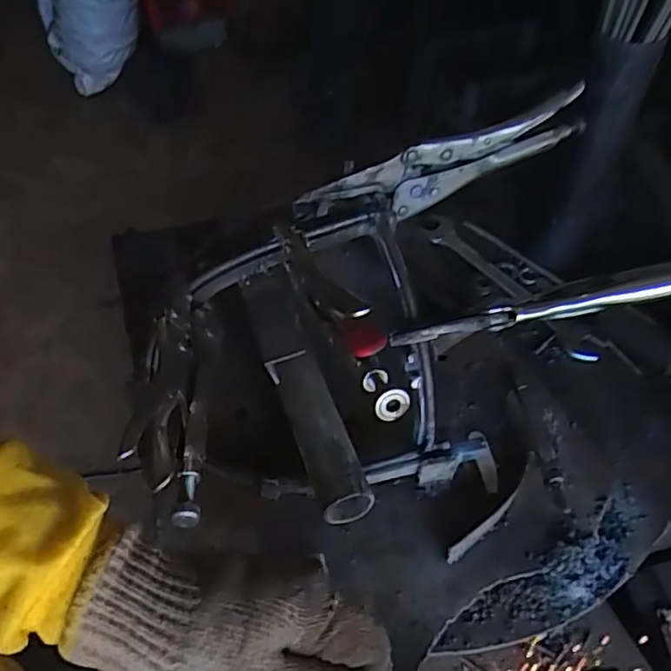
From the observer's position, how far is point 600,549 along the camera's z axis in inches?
15.96

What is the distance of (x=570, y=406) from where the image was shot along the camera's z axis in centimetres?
48.3

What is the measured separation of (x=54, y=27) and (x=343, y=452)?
245.2 cm

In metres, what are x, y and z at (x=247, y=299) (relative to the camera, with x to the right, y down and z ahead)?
(-0.057, -0.023, 0.402)

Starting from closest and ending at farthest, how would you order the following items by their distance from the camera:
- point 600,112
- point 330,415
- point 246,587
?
point 246,587 < point 330,415 < point 600,112

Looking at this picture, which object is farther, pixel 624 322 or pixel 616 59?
pixel 624 322

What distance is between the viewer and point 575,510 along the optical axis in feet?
1.332

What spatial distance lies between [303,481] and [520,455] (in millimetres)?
151

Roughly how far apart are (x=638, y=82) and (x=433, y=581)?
1.189 ft

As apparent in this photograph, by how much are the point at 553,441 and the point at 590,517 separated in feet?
0.183

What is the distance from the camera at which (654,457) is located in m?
0.462

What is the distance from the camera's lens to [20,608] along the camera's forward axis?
237 millimetres

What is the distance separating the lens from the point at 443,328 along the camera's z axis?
14.17 inches

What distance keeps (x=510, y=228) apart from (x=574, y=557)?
1.015 feet

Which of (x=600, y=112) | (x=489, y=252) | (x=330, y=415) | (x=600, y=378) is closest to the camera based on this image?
(x=330, y=415)

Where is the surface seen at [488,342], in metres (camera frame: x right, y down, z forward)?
(0.122, 0.005, 0.497)

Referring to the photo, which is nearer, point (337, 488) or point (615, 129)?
point (337, 488)

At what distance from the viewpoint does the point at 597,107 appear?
17.71 inches

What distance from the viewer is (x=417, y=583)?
1.234ft

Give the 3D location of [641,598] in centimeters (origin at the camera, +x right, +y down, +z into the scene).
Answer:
(44.5, 38.2, 90.5)

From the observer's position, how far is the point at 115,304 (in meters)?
1.655

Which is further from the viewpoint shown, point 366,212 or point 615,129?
point 615,129

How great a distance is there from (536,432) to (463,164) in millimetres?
193
